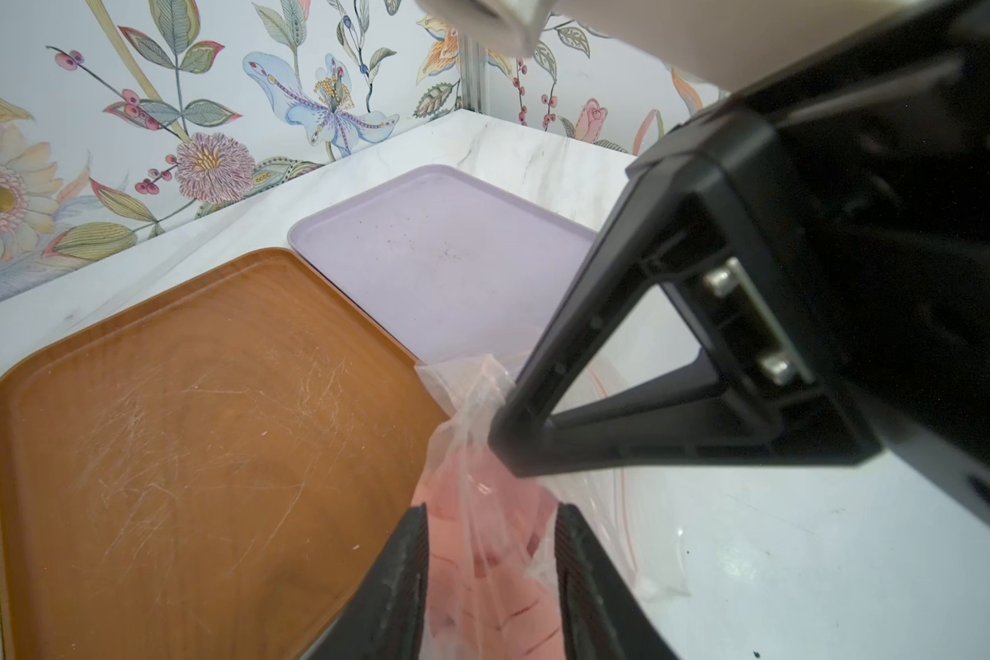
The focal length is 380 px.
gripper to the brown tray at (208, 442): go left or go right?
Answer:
left
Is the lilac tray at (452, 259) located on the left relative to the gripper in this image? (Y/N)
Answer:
Y
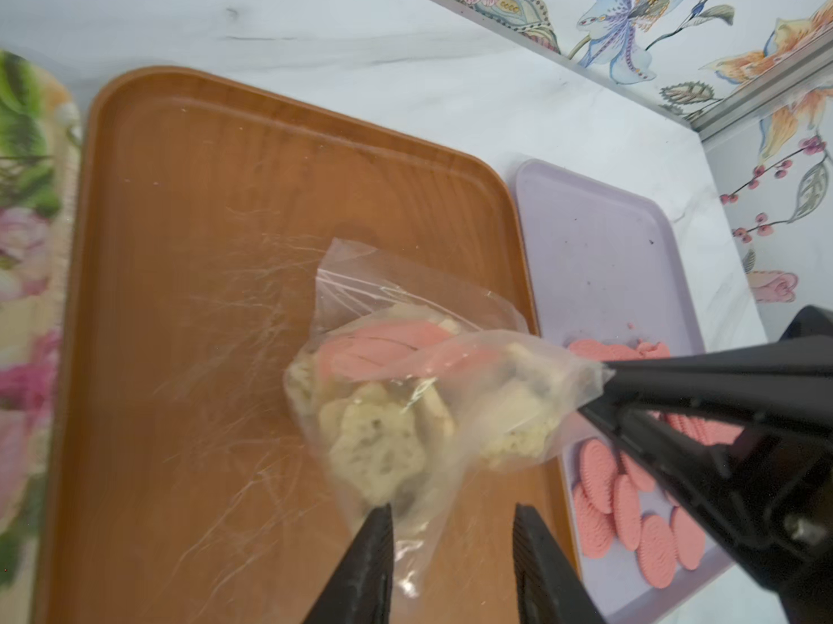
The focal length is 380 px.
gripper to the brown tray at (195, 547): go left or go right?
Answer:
left
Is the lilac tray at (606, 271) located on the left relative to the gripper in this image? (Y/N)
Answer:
N
